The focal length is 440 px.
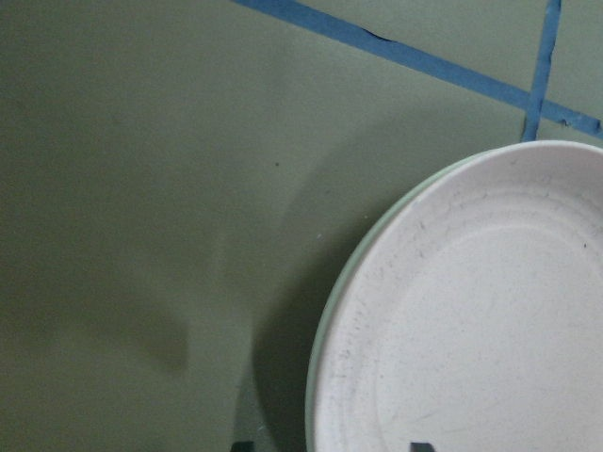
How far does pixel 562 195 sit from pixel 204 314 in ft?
0.603

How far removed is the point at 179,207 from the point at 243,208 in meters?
0.028

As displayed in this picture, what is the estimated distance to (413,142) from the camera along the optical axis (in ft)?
0.721

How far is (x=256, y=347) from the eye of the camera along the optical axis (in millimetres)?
202

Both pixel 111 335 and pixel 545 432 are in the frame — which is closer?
pixel 111 335

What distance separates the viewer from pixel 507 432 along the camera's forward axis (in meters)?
0.226

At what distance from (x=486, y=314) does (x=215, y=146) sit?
0.510ft

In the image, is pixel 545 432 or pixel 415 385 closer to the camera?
pixel 415 385

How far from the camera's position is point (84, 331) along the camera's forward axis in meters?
0.181

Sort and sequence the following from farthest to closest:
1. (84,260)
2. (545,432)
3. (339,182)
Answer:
1. (545,432)
2. (339,182)
3. (84,260)

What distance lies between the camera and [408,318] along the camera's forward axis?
0.680 ft

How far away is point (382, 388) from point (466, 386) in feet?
0.155

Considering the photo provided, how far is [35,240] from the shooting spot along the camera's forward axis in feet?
0.571

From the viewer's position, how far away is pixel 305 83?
0.203 meters

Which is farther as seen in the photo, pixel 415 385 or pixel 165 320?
pixel 415 385

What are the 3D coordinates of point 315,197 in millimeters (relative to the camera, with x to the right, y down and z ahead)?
(6, -15, 206)

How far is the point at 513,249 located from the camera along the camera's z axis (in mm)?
224

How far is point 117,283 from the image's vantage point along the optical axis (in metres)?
0.183

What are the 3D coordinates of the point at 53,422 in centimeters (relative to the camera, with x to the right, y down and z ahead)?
(-10.2, 7.9, 17.9)

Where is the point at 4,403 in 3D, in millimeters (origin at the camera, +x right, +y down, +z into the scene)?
(-119, 70, 173)

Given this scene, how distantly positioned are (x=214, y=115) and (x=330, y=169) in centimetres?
5.8

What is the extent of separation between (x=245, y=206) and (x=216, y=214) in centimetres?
1.3

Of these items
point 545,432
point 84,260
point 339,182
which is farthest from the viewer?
point 545,432
